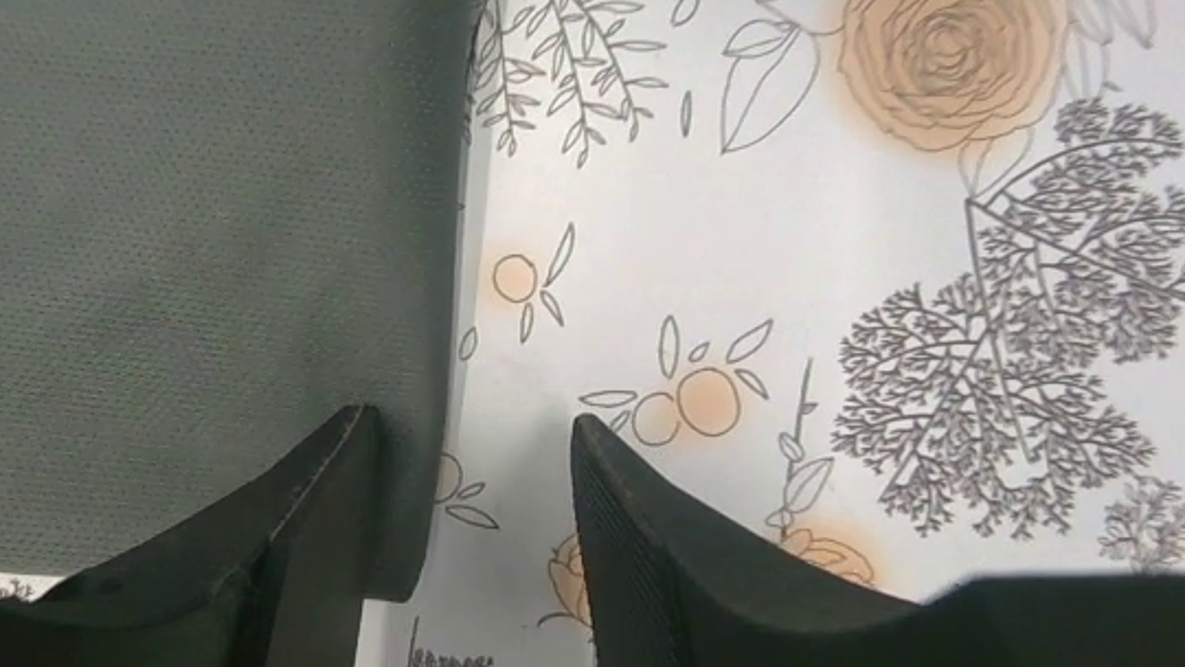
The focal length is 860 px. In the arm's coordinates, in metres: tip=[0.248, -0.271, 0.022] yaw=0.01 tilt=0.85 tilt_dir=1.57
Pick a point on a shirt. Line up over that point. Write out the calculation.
Shirt: pixel (121, 141)
Where the gripper would land: (468, 423)
Gap right in the image ≈ -0.062 m
Gap up in the image ≈ 0.050 m
Image right, in the arm's axes = (cos(yaw), sin(yaw)) = (cos(0.01), sin(0.01)) = (1.000, 0.010)
Image up, in the arm's axes = (-sin(yaw), cos(yaw)) = (-0.010, 1.000)
Move = gap right × image right + gap up × image up = -0.062 × (1.000, 0.010) + 0.050 × (-0.010, 1.000) = (-0.062, 0.049) m
Target = tip + move = (0.248, -0.271) + (-0.062, 0.049) = (0.186, -0.222) m
Length of the move = √((-0.062)² + 0.049²) = 0.079 m
Lined up already (within 0.02 m)? 0.079 ≥ 0.02, so no
